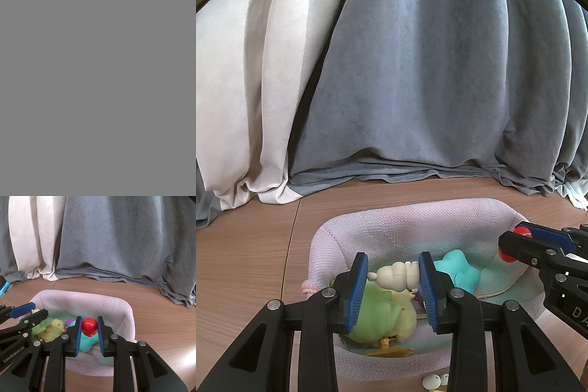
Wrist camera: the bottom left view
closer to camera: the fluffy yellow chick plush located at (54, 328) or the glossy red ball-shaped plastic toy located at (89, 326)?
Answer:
The glossy red ball-shaped plastic toy.
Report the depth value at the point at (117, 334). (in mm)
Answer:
Roughly 167 mm.
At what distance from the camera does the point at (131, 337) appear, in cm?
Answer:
Roughly 12.3 cm.
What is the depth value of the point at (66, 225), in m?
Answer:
Roughly 0.234 m.
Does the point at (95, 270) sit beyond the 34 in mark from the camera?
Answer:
No.
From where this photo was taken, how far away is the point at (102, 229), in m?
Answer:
Roughly 0.280 m.
